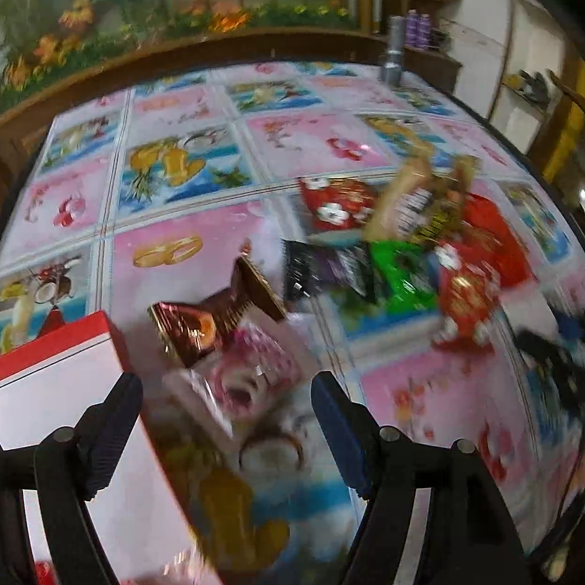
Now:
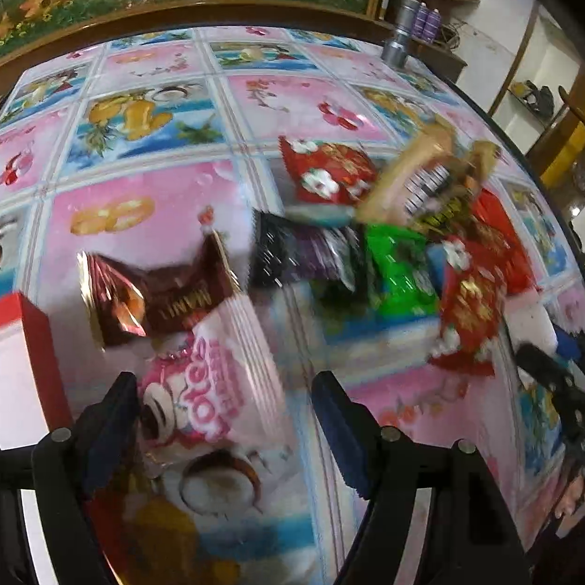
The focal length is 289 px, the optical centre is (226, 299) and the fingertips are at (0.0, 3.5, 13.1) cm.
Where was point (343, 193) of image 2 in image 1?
[351, 219]
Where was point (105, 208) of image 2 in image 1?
[162, 245]
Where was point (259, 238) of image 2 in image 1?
[289, 261]
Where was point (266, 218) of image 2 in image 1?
[292, 245]
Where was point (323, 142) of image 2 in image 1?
[333, 178]
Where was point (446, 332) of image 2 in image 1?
[445, 322]
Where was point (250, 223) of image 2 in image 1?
[281, 250]
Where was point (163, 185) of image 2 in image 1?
[207, 224]
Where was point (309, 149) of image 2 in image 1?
[322, 186]
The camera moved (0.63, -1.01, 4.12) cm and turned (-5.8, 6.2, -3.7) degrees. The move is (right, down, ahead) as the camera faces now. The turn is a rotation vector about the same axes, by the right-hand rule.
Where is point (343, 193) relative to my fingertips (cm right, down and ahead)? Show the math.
Same point in image 1: (351, 219)
Lens distortion: too large to triangulate
Estimated depth ~ 14.2 cm
Right of the camera ~ 6.4 cm
Down from the camera ~ -5.8 cm
Offset = (right, down, depth) - fingertips = (6.4, -5.8, 14.2) - (0.0, 3.5, 13.1) = (6.4, -9.3, 1.1) cm
Between the fingers? no
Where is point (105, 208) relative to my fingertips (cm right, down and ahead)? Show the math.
Same point in image 1: (162, 245)
Lens distortion: too large to triangulate
Estimated depth ~ 16.0 cm
Right of the camera ~ -7.4 cm
Down from the camera ~ -5.6 cm
Offset = (right, down, depth) - fingertips = (-7.4, -5.6, 16.0) - (0.0, 3.5, 13.1) = (-7.4, -9.1, 2.9) cm
Between the fingers? no
